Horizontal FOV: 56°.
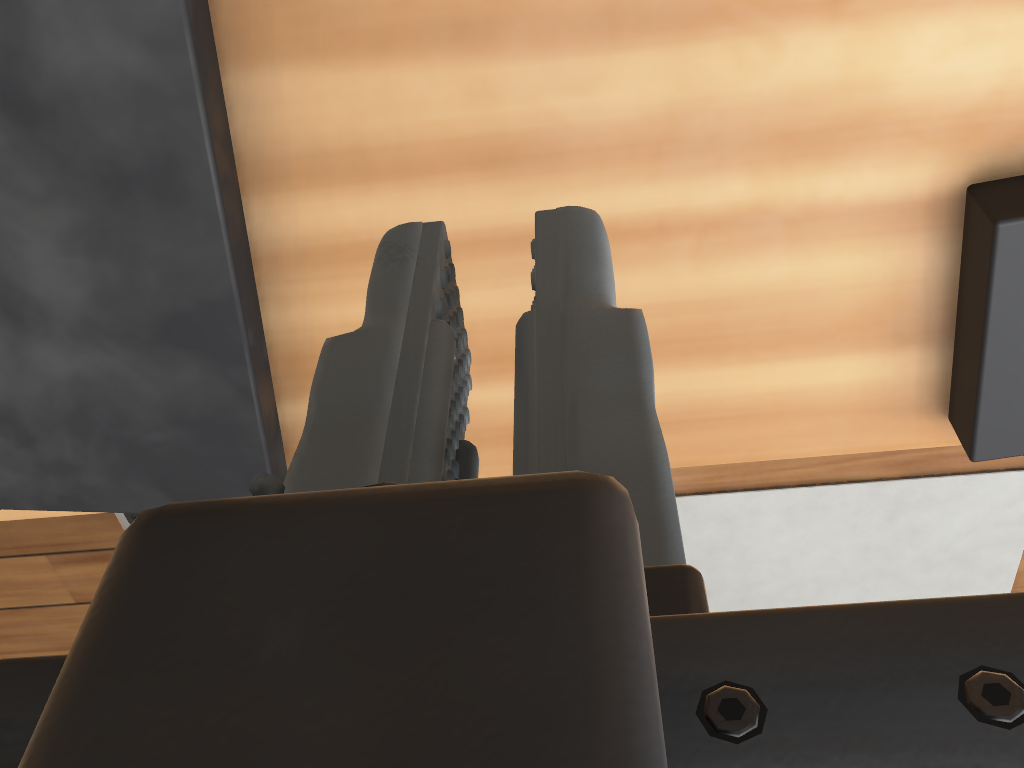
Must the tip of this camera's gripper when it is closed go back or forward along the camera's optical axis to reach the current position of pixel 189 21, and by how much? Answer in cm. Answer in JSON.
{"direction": "forward", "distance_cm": 12.4}

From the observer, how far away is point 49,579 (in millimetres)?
1644

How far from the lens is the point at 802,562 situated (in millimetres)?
1570

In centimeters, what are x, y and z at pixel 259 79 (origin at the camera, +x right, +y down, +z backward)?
(-8.3, -10.0, -31.4)

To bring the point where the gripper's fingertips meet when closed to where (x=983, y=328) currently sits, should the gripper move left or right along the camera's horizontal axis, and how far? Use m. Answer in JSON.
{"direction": "right", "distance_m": 0.168}

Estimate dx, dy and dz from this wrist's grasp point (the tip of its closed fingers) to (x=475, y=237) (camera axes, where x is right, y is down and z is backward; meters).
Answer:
(-0.011, -0.038, -0.192)

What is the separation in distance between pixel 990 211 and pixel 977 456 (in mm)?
106

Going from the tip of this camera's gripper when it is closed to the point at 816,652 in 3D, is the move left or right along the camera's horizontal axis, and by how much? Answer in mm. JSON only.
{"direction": "right", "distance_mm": 24}

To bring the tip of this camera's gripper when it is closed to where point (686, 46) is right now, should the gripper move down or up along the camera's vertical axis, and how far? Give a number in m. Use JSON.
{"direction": "up", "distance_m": 0.092}

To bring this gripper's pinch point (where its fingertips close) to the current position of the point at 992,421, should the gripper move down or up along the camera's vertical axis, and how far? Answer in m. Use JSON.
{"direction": "down", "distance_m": 0.030}

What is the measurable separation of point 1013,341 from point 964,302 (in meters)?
0.023

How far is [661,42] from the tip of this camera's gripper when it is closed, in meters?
0.180

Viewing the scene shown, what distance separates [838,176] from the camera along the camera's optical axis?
0.332m

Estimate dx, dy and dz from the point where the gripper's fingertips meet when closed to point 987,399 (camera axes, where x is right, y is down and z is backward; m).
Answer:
(0.179, 0.021, -0.199)

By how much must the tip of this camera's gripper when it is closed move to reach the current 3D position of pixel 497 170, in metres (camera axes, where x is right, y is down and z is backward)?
(-0.003, -0.058, -0.175)

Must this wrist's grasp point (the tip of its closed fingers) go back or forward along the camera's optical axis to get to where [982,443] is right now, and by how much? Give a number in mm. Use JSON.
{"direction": "forward", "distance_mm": 213}

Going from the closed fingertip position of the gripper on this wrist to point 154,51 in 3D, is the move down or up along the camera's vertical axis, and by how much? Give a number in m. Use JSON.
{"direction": "up", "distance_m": 0.083}

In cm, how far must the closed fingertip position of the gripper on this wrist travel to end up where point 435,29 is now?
17.6

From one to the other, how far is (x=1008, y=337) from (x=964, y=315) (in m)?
0.021

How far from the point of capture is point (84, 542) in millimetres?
1584
